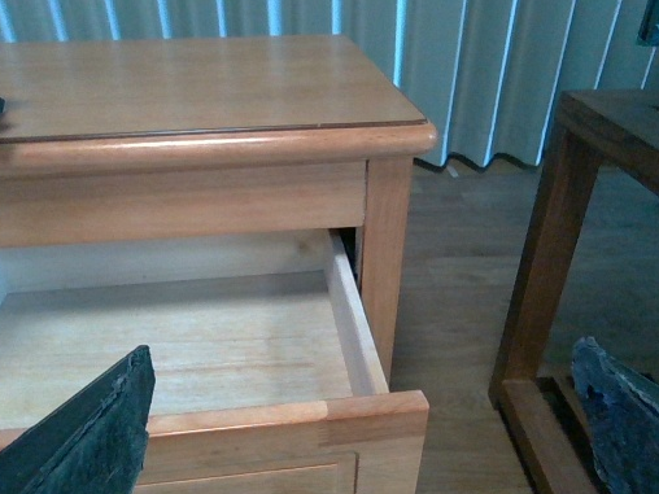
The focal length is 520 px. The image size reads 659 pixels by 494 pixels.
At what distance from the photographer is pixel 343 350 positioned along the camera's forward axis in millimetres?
449

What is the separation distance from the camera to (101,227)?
0.399 m

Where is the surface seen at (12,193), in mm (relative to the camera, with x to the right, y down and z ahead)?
(-236, -40, 373)

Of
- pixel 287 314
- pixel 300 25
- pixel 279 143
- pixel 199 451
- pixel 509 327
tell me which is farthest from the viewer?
pixel 300 25

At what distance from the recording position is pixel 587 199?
586mm

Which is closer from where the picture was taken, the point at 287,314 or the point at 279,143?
the point at 279,143

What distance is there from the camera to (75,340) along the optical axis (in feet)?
1.515

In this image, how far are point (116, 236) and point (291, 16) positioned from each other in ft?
3.264

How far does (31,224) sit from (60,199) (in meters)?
0.034

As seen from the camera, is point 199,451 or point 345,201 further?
point 345,201

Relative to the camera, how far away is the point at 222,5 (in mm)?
1203

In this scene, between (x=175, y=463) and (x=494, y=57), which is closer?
(x=175, y=463)

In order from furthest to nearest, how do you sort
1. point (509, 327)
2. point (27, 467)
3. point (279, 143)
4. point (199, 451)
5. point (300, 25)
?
point (300, 25) → point (509, 327) → point (279, 143) → point (199, 451) → point (27, 467)

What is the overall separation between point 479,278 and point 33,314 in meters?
0.794

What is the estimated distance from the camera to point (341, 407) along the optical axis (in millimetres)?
274

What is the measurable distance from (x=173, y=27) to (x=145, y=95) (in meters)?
0.876

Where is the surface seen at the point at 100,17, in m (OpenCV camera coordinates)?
(-0.522, -0.524, 1.149)

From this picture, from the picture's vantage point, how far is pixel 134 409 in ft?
0.290

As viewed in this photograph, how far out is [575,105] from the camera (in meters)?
0.526

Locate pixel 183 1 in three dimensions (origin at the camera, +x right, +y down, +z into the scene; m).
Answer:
(-0.339, -0.570, 1.179)

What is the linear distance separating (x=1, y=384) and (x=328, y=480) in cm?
29.7

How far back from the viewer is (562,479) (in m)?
0.618

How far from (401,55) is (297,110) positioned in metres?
1.010
